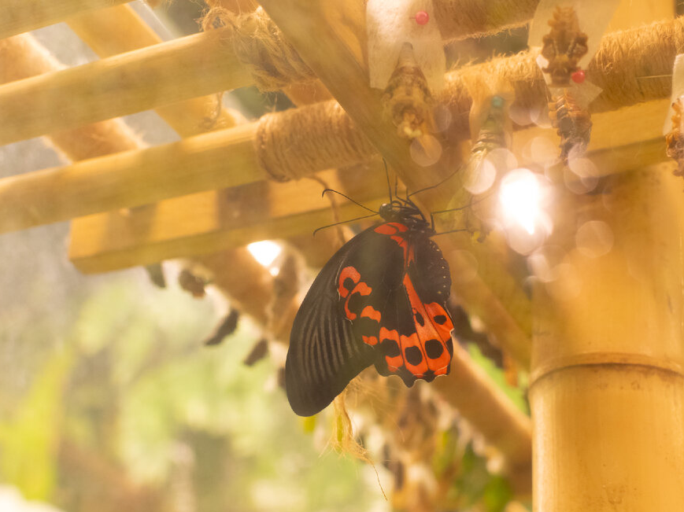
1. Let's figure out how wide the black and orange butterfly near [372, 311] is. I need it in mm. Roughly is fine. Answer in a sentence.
The breadth of the black and orange butterfly near [372, 311] is about 54 millimetres.
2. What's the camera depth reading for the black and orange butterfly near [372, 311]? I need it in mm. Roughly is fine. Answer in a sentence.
The black and orange butterfly near [372, 311] appears at a camera distance of 416 millimetres.
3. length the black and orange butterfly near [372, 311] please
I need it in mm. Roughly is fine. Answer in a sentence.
The longest visible dimension of the black and orange butterfly near [372, 311] is 78 millimetres.
